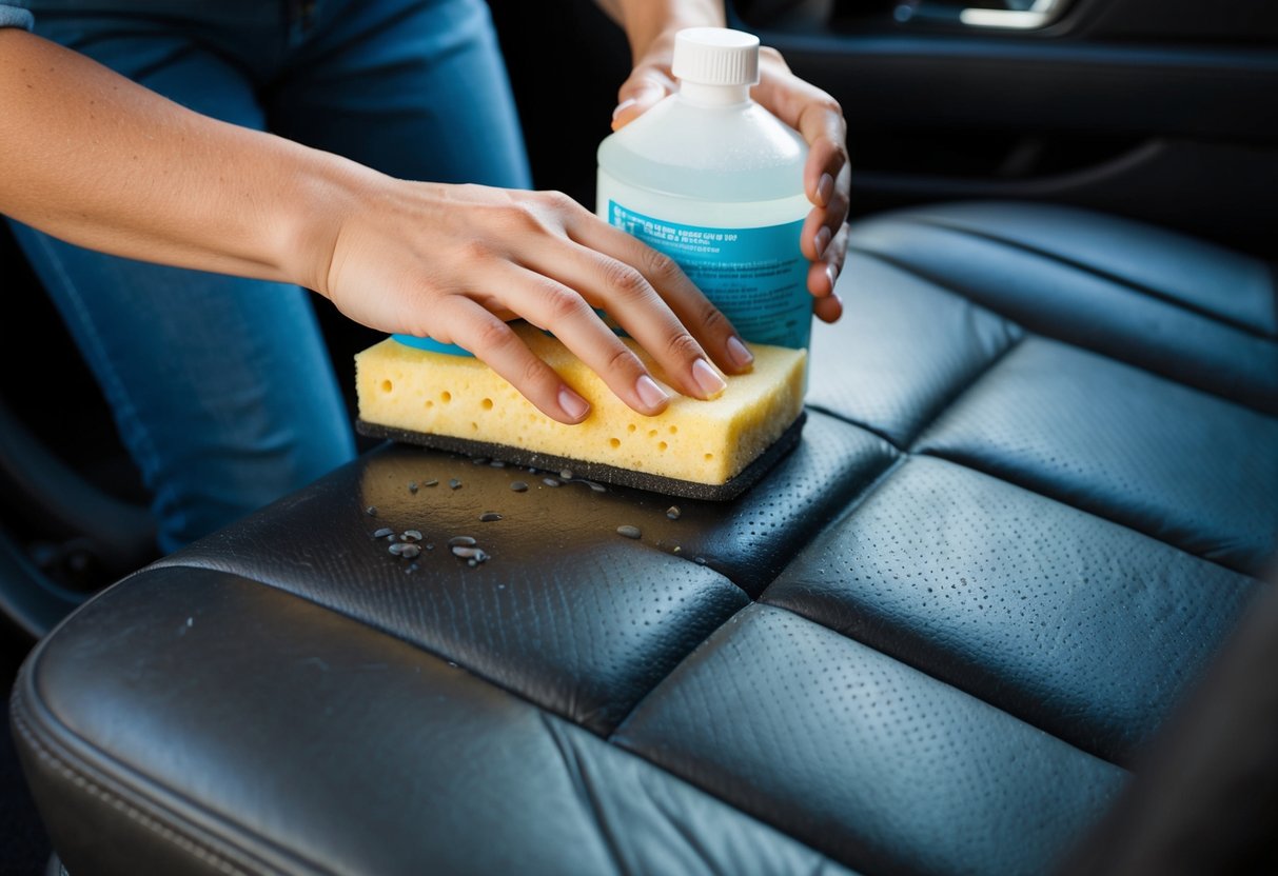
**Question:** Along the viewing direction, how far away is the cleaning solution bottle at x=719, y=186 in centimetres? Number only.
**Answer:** 78.4

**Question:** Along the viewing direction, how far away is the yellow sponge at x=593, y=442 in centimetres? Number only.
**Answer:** 78.3

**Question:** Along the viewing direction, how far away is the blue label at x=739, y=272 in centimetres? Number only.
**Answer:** 79.2

